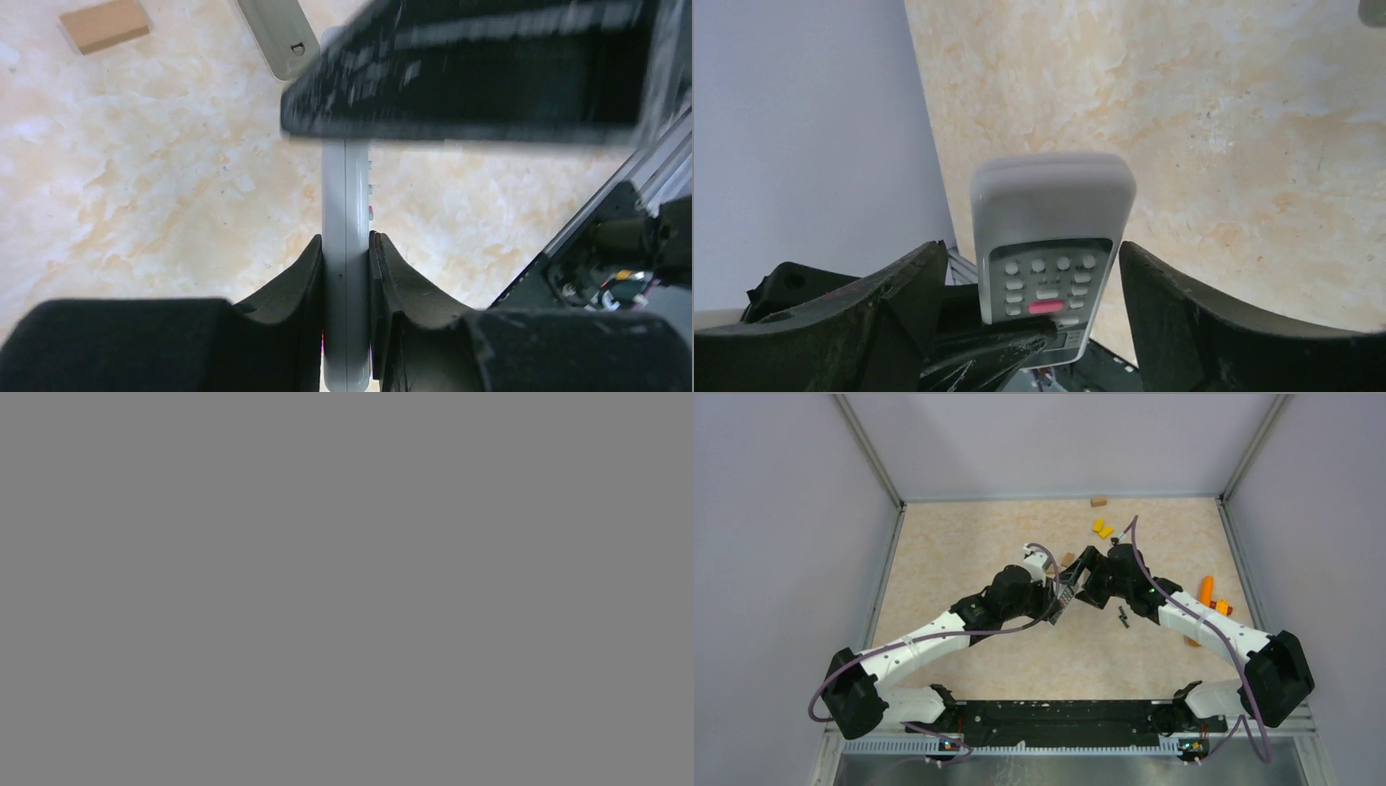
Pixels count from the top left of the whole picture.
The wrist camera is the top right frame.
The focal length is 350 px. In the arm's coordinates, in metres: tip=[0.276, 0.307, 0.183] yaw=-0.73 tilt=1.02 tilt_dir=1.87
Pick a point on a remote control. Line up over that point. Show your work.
Remote control: pixel (1054, 221)
Where the gripper would land: (1232, 172)
Offset right in the picture ~ 0.025 m (as if seen from straight overhead; perspective puts the point's pixel left of the landing spot)
Offset up in the picture ~ 0.025 m (as if seen from straight overhead; perspective puts the point's pixel below the landing spot)
Picture right, in the arm's axes = (cos(yaw), sin(yaw)) = (cos(-0.73), sin(-0.73)) = (0.745, -0.667)
Picture up, in the arm's axes = (-sin(yaw), cos(yaw)) = (0.667, 0.745)
Move = offset right * picture right + offset up * picture up = 0.025 * (0.745, -0.667) + 0.025 * (0.667, 0.745) = (0.035, 0.002) m
New position = tip + move = (0.276, 0.307) + (0.035, 0.002) = (0.311, 0.309) m
Distance to move = sqrt(0.035**2 + 0.002**2) = 0.035 m
Lined up before moving (within 0.02 m)? 0.035 >= 0.02, so no
